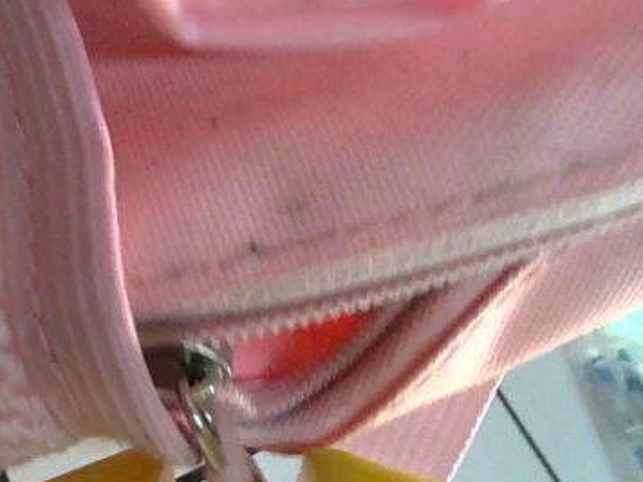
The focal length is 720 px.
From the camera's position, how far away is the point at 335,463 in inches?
3.38

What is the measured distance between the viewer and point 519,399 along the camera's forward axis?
31.1 cm

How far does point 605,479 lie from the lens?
1.037ft

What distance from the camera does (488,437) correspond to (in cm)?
28.6

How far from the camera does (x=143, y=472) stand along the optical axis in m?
0.081

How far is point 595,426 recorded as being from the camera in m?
0.333
